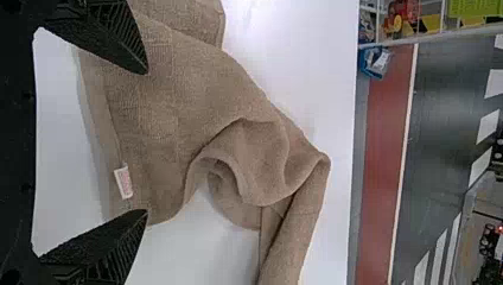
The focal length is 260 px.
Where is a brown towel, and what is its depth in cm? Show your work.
Position in the image: (189, 122)
Edge pixels: (165, 220), (237, 64)
Apparent span = sqrt((237 - 165)**2 + (220 - 64)**2) = 172 px
Physical span ~ 17.3 cm
Distance = focal length * physical span / apparent span = 260 * 17.3 / 172 = 26.2 cm
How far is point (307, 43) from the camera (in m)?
0.357
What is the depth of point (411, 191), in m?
3.156
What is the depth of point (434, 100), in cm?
319.1
